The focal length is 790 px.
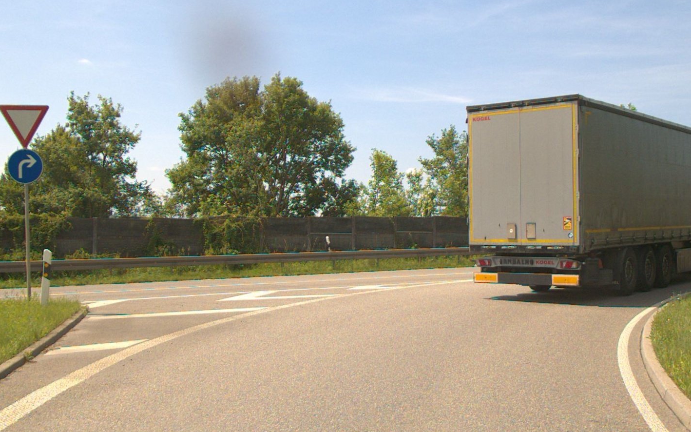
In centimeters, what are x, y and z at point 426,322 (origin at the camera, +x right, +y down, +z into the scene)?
(129, 162, 1261)

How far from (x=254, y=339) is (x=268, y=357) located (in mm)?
1542

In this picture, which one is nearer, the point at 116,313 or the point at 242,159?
the point at 116,313

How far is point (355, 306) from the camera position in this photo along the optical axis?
50.1 ft

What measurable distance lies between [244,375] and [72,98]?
1324 inches

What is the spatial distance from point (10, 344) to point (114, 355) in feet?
3.76

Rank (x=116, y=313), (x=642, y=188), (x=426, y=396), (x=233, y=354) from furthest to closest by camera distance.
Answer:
(x=642, y=188)
(x=116, y=313)
(x=233, y=354)
(x=426, y=396)

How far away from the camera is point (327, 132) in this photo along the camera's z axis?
140 feet

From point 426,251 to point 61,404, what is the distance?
2574 cm

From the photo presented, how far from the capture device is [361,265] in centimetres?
3067

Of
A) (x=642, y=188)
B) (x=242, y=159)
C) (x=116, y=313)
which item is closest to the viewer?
(x=116, y=313)

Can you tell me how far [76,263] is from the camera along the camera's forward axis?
25.0m

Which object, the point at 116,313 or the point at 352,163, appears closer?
the point at 116,313

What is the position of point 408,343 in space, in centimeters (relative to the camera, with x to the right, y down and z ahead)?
(82, 158, 1018)

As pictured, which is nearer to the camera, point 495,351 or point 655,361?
point 655,361

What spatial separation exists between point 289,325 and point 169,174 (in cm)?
3032

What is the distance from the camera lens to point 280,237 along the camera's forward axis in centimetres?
3016

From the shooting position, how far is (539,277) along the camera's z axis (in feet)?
51.1

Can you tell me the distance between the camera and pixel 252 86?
136 ft

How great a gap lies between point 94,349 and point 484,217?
8.99 meters

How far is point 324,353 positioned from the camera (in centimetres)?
934

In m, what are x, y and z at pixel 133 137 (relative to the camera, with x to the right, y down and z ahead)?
(-10.34, -3.65, 38.72)

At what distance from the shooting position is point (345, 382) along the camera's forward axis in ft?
25.0
